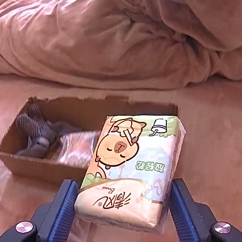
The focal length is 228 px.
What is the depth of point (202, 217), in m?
0.084
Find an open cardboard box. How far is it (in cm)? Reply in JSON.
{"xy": [22, 162], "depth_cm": 28.9}
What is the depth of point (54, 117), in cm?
38.8
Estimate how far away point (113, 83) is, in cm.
48.5
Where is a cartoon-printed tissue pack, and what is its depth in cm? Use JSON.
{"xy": [134, 166], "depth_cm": 10.8}
